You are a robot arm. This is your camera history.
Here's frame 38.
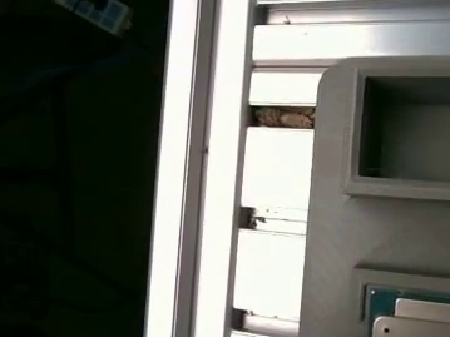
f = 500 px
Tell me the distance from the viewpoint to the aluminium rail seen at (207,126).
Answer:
7 inches.
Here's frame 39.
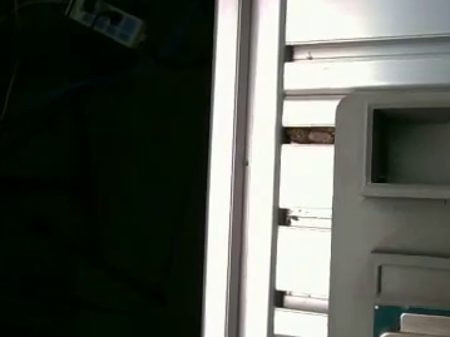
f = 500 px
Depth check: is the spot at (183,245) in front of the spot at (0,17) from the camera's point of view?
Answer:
Yes.
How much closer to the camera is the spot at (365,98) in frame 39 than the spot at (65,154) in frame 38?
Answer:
33 inches.
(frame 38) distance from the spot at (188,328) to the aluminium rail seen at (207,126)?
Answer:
3 inches.
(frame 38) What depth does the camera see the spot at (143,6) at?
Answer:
40 inches.
